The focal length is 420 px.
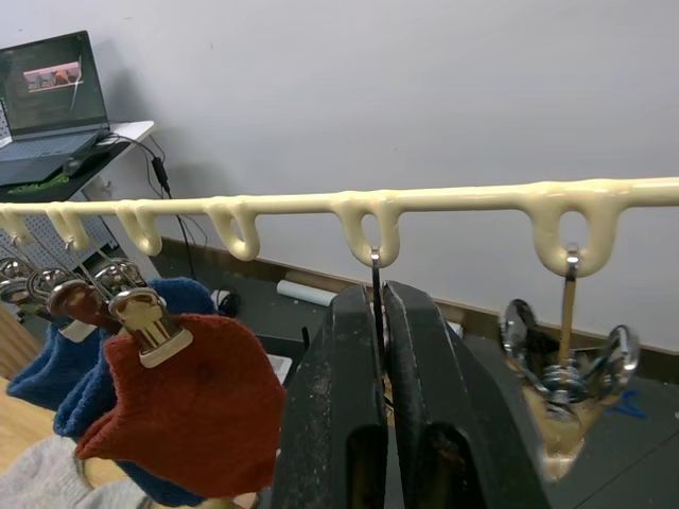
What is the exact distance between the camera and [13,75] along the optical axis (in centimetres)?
105.0

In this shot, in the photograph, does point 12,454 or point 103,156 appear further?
point 103,156

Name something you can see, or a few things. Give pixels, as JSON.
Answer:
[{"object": "clip", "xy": [373, 278]}]

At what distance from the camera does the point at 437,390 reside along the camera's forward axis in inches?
2.49

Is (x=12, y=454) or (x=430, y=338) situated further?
(x=12, y=454)

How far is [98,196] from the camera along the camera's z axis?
0.944 meters

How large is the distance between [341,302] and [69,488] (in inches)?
14.58

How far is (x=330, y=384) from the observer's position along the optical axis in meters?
0.065

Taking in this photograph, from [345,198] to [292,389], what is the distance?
5.9 centimetres

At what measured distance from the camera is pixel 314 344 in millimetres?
78

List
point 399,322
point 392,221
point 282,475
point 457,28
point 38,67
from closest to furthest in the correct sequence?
1. point 282,475
2. point 399,322
3. point 392,221
4. point 457,28
5. point 38,67

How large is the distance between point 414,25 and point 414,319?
0.768 meters

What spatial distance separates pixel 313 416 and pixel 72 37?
1.265 m

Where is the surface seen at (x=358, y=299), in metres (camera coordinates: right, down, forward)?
(0.003, 0.010, 0.088)

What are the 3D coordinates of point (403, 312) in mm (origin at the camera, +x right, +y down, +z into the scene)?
(12, 12, 82)

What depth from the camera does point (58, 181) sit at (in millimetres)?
882

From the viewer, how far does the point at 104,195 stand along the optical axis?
3.132 feet

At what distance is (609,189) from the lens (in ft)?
0.284
